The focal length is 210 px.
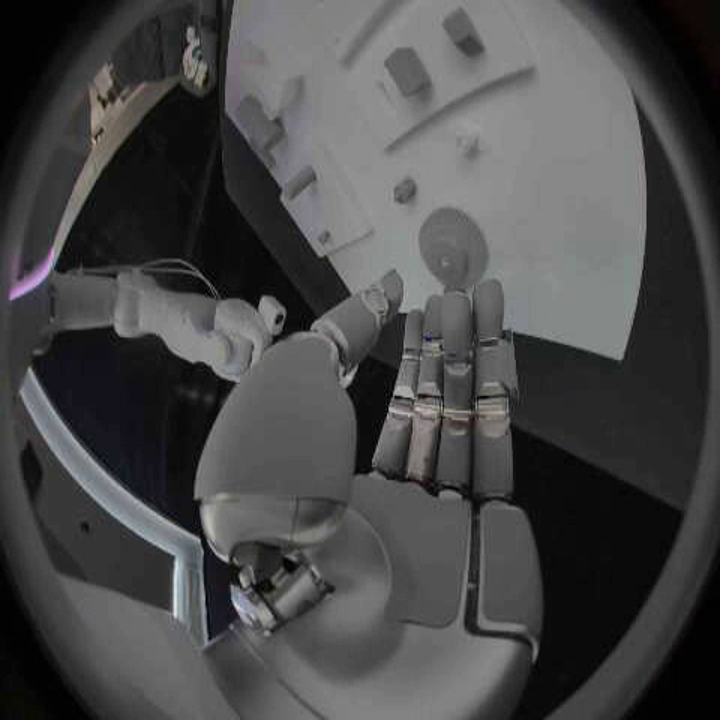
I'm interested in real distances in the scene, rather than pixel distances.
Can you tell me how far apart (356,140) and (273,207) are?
29.4 centimetres

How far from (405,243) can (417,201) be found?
5.0cm

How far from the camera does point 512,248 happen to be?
0.118 metres

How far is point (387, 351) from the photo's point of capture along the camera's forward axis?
48.1cm

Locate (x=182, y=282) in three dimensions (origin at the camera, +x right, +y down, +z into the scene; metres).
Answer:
(-0.819, -0.284, 0.689)

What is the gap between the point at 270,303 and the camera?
0.298 m

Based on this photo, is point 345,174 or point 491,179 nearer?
point 491,179

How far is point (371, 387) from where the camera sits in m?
1.077

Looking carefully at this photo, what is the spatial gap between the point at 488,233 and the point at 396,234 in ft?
0.325

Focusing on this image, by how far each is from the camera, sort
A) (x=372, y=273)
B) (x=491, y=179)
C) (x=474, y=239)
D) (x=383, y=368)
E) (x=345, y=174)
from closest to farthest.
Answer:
1. (x=491, y=179)
2. (x=474, y=239)
3. (x=345, y=174)
4. (x=372, y=273)
5. (x=383, y=368)

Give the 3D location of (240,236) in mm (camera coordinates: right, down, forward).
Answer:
(-670, -548, 931)

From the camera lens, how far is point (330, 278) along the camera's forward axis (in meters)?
0.423

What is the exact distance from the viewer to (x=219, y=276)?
850mm

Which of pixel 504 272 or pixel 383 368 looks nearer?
pixel 504 272

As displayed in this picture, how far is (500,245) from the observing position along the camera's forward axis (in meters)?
0.125

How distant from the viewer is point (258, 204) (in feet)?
1.284

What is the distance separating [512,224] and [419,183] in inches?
2.99

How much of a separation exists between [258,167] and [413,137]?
1.002 ft

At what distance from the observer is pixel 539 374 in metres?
0.179

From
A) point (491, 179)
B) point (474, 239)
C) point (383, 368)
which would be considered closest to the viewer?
point (491, 179)

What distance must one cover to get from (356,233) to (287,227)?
243 millimetres

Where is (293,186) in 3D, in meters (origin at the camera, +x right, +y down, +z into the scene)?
(-0.072, -0.144, 0.176)

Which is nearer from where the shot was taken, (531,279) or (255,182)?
(531,279)
